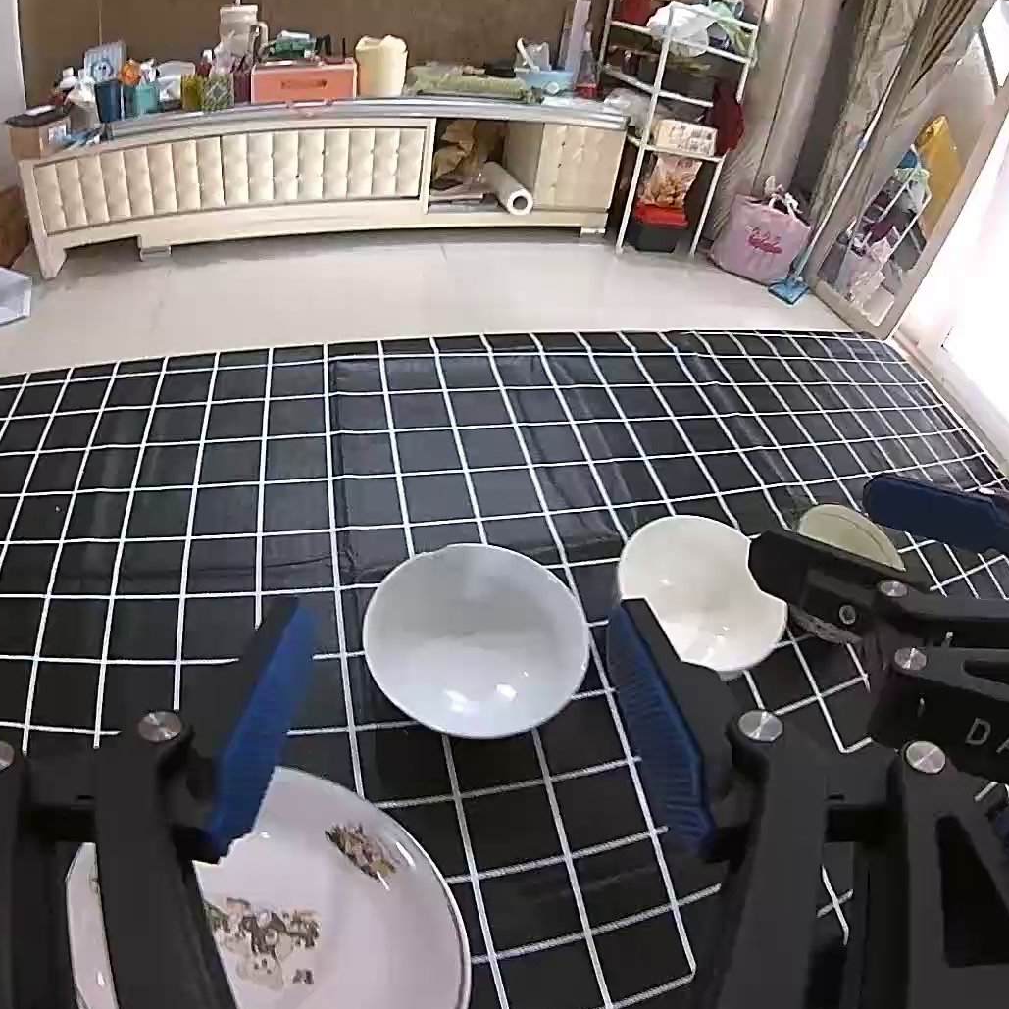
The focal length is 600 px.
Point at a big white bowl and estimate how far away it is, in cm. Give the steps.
Pixel: (472, 633)
Endpoints: (377, 591), (576, 691)
Apparent size = sqrt((576 - 377)^2 + (691 - 591)^2) = 223 px
Real size: about 11.7 cm
Distance = focal length * real size / apparent size = 600 * 11.7 / 223 = 31.5 cm
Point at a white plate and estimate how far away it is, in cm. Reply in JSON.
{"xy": [340, 939], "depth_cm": 20.3}
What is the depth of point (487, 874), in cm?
25.3
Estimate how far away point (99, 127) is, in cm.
119.0
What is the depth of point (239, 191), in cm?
143.8
